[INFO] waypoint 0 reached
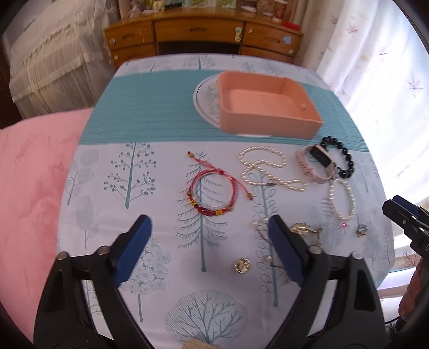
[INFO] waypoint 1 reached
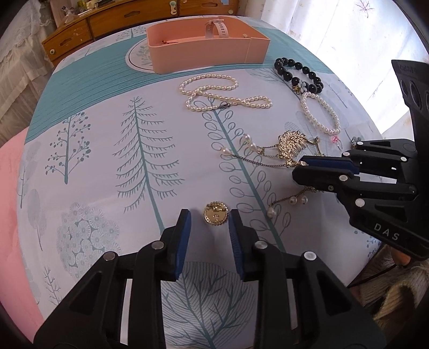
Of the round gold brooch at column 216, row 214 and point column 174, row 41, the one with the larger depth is point column 174, row 41.
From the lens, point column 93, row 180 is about 13 centimeters away.
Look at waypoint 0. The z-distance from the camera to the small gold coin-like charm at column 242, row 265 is 17 centimeters.
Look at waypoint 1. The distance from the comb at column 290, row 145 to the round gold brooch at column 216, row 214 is 11 centimeters.
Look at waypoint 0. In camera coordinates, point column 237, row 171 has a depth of 23 centimeters.
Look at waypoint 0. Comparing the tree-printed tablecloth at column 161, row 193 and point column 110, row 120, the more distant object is point column 110, row 120.
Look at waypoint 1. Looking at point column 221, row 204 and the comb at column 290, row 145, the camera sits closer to point column 221, row 204.
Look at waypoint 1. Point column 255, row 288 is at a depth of 11 centimeters.
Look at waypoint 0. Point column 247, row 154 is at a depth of 24 centimeters.
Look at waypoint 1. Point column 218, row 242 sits 12 centimeters from the camera.
